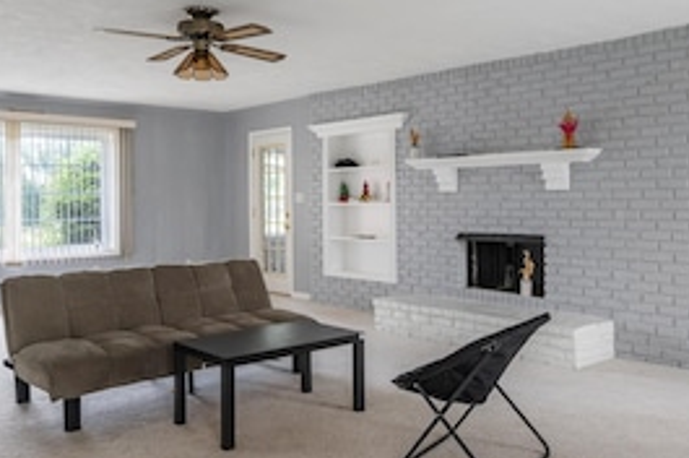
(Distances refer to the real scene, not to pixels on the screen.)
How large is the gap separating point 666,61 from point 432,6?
1.83 meters

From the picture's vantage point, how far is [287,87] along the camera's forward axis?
7866 mm

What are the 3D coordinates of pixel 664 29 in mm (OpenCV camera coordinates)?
(2253, -1405, 5252)

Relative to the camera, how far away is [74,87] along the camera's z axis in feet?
25.2

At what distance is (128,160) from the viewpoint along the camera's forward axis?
9045 millimetres

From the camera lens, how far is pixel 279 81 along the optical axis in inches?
296

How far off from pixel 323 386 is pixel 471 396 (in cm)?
168

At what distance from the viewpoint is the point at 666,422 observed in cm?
404

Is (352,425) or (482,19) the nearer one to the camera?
(352,425)

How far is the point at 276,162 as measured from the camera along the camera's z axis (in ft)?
30.6

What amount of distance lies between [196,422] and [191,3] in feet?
7.94

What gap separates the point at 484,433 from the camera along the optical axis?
3.84 m

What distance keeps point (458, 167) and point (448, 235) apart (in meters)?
0.65

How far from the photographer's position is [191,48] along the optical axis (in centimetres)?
469

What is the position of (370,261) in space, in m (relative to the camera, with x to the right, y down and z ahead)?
(0.28, 0.33, 8.05)

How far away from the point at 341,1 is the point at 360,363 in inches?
84.0

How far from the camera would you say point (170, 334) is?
4497mm

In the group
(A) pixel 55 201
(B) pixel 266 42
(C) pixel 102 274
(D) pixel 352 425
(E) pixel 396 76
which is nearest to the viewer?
(D) pixel 352 425

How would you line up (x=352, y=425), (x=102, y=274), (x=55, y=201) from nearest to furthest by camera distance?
(x=352, y=425) → (x=102, y=274) → (x=55, y=201)

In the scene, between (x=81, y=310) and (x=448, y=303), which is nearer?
(x=81, y=310)

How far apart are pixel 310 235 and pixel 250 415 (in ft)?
15.0

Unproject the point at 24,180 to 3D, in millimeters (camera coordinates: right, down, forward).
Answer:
(-3480, -537, 8303)

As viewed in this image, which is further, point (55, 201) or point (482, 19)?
point (55, 201)
